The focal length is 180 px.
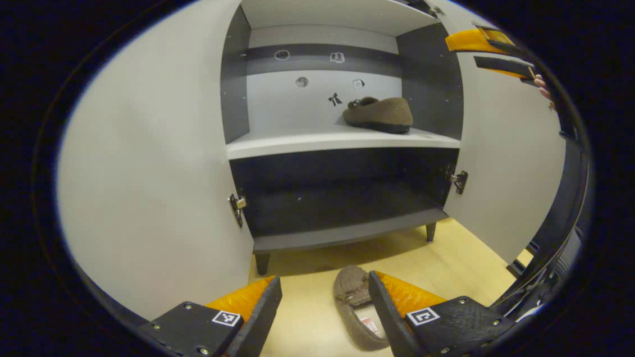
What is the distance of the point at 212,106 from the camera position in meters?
0.183

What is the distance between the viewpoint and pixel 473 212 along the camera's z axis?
0.274 metres

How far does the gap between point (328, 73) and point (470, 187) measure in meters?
0.509

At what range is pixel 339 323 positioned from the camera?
22.7 cm

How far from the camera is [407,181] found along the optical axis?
0.521m

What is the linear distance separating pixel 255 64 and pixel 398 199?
0.588 meters

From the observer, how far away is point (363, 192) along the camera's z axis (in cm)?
46.1

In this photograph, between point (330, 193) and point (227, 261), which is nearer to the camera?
point (227, 261)

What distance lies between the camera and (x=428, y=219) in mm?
349

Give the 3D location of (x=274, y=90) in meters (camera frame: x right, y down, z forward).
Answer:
(-0.125, -0.290, 0.453)

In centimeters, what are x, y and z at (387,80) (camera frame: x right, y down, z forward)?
(22.9, -37.4, 48.2)

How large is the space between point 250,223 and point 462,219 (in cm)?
48.6

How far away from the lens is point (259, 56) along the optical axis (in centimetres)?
39.6

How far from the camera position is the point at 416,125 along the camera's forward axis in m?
0.458

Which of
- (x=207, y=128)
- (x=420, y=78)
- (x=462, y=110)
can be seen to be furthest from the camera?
(x=420, y=78)

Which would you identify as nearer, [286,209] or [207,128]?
[207,128]

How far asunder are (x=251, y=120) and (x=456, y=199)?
1.938 feet
